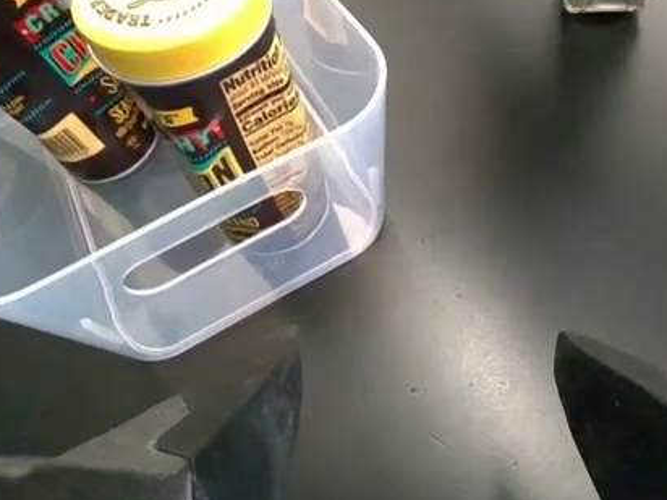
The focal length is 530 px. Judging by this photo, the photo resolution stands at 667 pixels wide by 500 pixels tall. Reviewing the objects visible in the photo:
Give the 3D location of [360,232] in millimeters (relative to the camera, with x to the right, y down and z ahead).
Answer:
(11, -7, 210)

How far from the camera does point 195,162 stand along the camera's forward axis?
0.558 ft

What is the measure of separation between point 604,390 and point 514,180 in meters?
0.159

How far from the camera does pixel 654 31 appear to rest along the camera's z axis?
253mm

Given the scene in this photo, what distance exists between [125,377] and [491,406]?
144 millimetres

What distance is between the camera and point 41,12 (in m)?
0.198

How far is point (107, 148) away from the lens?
24.6 cm

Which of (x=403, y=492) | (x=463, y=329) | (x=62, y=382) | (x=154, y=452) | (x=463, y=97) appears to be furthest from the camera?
(x=463, y=97)

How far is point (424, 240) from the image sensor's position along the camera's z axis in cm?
22.1

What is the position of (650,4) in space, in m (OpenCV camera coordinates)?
(0.167, -0.131, 0.263)

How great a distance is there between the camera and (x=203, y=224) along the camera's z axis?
0.493 feet

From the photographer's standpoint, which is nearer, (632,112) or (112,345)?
(112,345)

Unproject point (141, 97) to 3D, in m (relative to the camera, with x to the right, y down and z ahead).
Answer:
(-0.052, -0.042, 0.150)

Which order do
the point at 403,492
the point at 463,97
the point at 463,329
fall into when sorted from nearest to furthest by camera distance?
the point at 403,492
the point at 463,329
the point at 463,97

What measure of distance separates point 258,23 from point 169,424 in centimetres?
11.2

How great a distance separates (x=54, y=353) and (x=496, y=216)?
195mm

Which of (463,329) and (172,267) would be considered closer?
(463,329)

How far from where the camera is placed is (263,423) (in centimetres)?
8.2

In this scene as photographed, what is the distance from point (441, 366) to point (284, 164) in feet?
0.327

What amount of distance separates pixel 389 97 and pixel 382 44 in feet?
0.126

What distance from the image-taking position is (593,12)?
0.874 feet

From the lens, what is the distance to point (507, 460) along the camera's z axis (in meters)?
0.175

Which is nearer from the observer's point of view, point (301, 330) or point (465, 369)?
point (465, 369)
